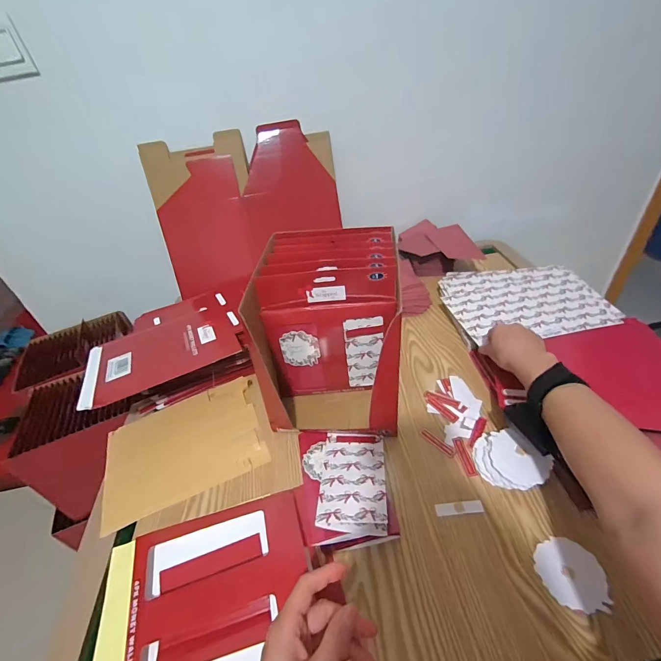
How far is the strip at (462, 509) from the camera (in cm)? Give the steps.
Edge pixels: (435, 511), (483, 506)
Real size ≈ 6.2 cm
Size in the image = √((483 − 435)² + (511 − 506)²) = 48 px
Focal length ≈ 350 px
Distance = focal length × real size / size in the image = 350 × 6.2 / 48 = 45.2 cm
